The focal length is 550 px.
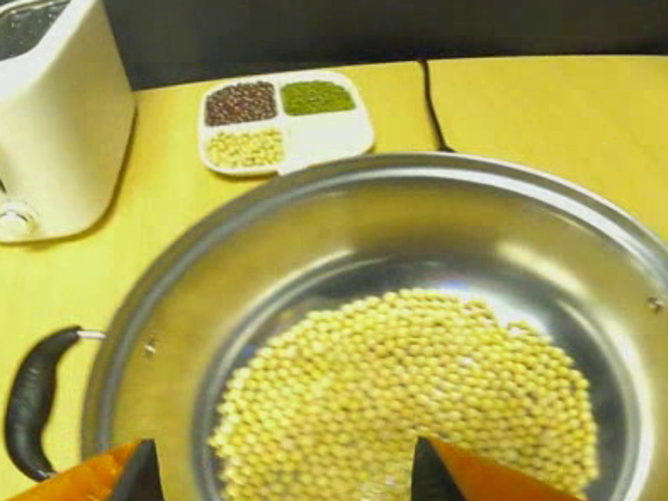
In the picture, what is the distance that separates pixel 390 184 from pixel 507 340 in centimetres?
11.5

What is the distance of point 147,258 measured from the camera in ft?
1.278

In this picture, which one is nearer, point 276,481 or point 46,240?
point 276,481

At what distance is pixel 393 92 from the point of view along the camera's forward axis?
1.748 feet

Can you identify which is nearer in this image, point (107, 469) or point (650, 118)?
point (107, 469)

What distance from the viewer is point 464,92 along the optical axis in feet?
1.741

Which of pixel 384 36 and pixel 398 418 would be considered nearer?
pixel 398 418

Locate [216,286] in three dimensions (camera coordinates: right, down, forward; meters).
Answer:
(-0.056, 0.020, 0.254)

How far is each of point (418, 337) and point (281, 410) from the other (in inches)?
3.35

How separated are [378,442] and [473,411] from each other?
0.167ft

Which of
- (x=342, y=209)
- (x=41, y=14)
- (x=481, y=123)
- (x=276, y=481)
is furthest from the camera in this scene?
(x=481, y=123)

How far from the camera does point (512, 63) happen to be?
0.575 metres

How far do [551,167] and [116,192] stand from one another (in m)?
0.382

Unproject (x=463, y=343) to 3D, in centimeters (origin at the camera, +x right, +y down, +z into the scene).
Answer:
(7.0, 5.7, 28.3)

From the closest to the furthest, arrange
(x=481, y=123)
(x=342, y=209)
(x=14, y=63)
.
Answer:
1. (x=342, y=209)
2. (x=14, y=63)
3. (x=481, y=123)

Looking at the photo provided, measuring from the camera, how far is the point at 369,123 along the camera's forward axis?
476mm

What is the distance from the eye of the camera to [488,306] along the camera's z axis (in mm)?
296

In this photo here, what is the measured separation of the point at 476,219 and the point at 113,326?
189 millimetres

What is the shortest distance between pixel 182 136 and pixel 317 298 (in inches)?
11.15

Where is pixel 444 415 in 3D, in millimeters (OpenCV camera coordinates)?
(57, 94, 259)

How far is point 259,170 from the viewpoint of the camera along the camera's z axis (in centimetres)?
43.6

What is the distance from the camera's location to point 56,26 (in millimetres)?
347

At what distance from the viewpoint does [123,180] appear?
45.3 centimetres
